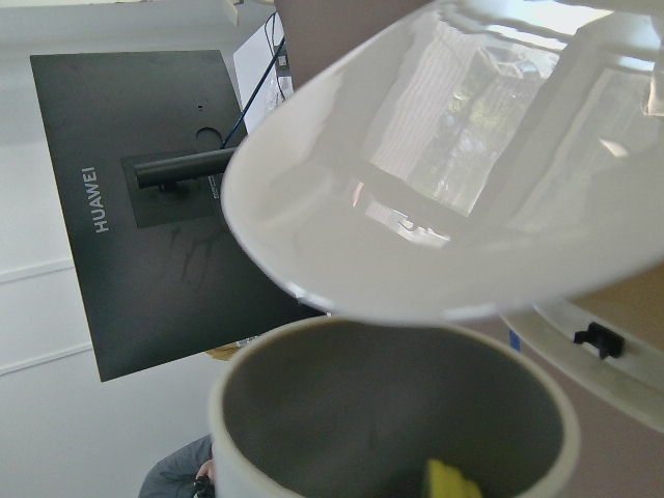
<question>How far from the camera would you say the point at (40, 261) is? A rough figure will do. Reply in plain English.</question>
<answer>The distance from the camera to the point at (40, 261) is 89 inches.</answer>
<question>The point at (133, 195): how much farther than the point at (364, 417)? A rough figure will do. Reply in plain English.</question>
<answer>The depth gap between the point at (364, 417) and the farther point at (133, 195) is 24 inches.</answer>
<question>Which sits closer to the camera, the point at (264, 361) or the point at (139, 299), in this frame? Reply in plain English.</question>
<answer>Between the point at (264, 361) and the point at (139, 299), the one more in the foreground is the point at (264, 361).</answer>
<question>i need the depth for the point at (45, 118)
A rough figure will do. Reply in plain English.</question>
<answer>The photo places the point at (45, 118) at a depth of 29 inches.</answer>
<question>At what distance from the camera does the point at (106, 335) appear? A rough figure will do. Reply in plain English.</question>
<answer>From the viewpoint of this photo, the point at (106, 335) is 28 inches away.</answer>
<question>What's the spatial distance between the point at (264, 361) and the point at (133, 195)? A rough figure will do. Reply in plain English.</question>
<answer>As the crow flies, the point at (264, 361) to the point at (133, 195) is 28 inches.</answer>
